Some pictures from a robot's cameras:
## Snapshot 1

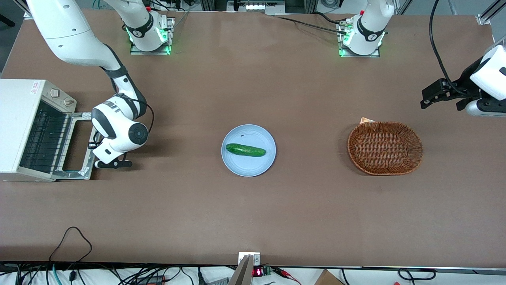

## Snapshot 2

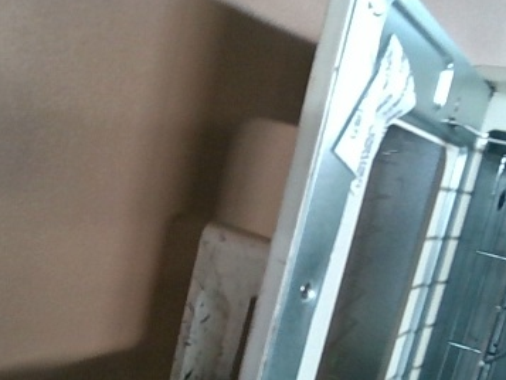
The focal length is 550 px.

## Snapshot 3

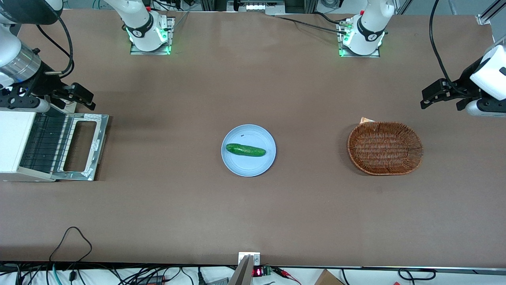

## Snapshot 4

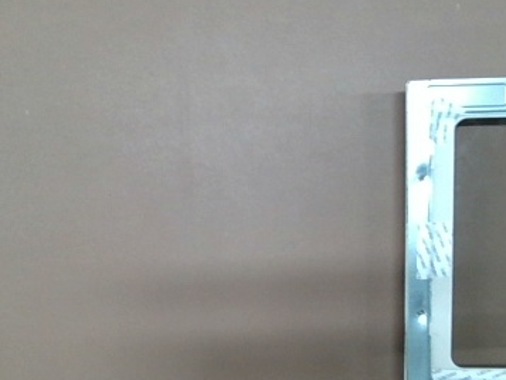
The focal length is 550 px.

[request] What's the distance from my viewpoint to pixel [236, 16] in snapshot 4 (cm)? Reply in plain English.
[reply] 52.4 centimeters or so.
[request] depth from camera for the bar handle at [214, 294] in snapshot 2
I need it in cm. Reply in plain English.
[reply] 15.6 centimeters from the camera.
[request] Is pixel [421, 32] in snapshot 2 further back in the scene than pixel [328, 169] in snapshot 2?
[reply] yes
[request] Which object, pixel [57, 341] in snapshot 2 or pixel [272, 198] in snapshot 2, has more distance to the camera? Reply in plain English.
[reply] It would be pixel [272, 198] in snapshot 2.
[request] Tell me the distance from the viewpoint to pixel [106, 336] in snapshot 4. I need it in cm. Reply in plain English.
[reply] That's 53.2 centimeters.
